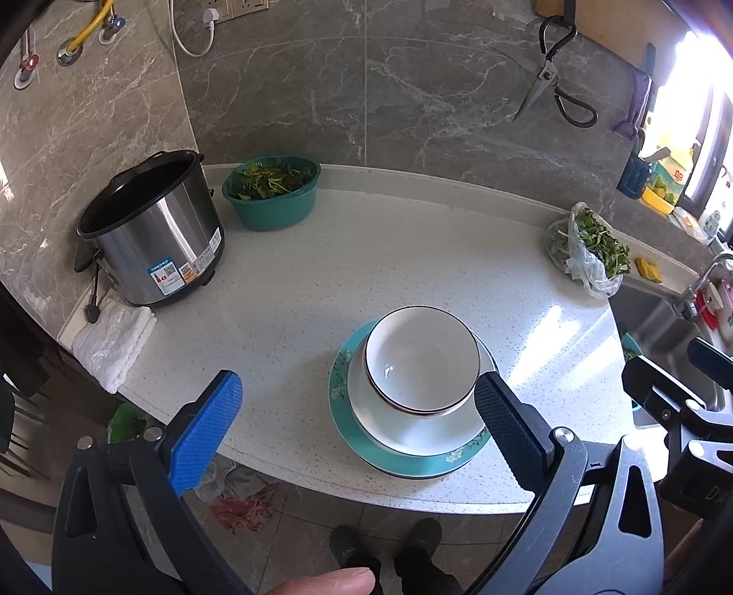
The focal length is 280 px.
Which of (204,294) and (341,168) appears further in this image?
(341,168)

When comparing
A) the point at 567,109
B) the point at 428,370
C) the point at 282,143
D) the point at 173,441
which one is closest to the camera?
the point at 173,441

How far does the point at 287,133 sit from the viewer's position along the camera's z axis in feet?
1.791

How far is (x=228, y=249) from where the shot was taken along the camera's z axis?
50.6cm

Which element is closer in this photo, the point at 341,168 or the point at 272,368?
the point at 272,368

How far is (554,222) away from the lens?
481mm

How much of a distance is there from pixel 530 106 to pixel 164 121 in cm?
78.9

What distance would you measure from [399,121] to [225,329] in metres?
0.491

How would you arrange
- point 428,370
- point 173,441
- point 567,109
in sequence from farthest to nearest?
point 567,109 → point 428,370 → point 173,441

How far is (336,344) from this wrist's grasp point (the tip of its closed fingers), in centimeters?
25.5

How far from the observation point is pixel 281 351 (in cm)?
37.4

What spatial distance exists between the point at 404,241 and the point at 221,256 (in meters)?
0.337

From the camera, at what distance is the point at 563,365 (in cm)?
34.5

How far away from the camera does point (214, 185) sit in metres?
0.680

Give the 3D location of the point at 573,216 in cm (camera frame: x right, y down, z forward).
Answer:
(44.2, -15.8, 44.0)

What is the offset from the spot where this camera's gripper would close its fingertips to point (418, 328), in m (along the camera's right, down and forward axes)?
(0.064, 0.002, 0.165)

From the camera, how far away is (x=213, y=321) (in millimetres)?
403

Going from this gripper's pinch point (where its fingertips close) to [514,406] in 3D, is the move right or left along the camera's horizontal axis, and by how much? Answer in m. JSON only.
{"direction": "right", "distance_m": 0.053}

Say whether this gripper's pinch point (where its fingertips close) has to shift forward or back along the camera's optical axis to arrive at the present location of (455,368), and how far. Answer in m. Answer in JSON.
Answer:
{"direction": "forward", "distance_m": 0.132}

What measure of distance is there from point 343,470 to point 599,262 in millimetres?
550

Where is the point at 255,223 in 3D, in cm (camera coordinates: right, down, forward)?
(-19.9, -13.7, 51.0)

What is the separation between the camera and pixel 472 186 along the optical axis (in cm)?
54.2

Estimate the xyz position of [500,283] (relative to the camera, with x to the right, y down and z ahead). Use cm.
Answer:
(24.5, -1.7, 44.7)

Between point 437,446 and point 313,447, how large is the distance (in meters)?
0.147

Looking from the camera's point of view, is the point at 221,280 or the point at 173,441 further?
the point at 221,280

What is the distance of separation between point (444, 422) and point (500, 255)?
1.224 feet

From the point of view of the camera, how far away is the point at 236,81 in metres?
0.448
